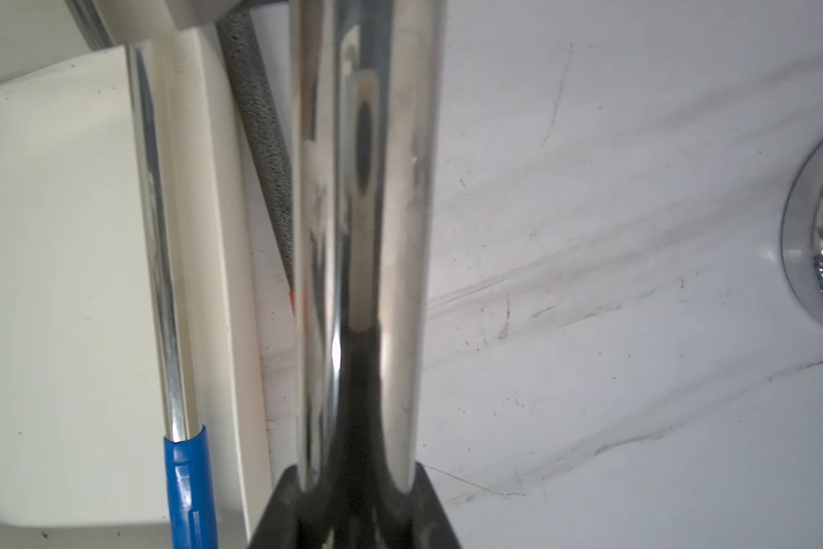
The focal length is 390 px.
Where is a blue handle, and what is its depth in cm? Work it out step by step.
Position in the image: (185, 456)
Endpoints: (171, 523), (215, 518)
Apparent size = √((215 − 171)² + (523 − 518)²) = 44 px
True size ≈ 2.3 cm
Depth = focal length × true size / apparent size = 390 × 2.3 / 44 = 20.4 cm
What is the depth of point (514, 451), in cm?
28.4
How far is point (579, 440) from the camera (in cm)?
28.2
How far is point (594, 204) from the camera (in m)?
0.259
